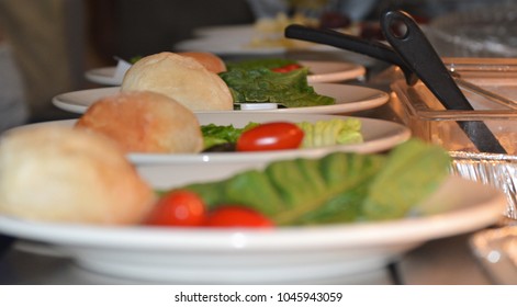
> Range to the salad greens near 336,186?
~91.2 centimetres
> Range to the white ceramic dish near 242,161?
~97.6 centimetres
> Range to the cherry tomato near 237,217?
~87.0 centimetres
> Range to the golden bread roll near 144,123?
~102.1 centimetres
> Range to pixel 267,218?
~88.0 centimetres
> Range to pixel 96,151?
~88.9 centimetres
